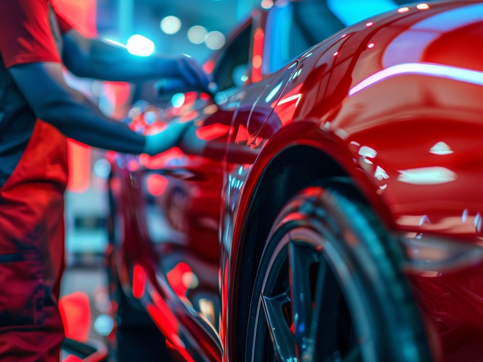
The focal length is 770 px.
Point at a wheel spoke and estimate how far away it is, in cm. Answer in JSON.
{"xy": [301, 292], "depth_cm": 141.6}
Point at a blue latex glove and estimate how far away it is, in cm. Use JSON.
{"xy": [175, 139], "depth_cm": 206.8}
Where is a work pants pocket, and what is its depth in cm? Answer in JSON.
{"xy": [7, 291], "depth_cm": 182.4}
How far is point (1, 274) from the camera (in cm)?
182.0
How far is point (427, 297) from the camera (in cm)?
119.7
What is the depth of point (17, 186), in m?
1.834
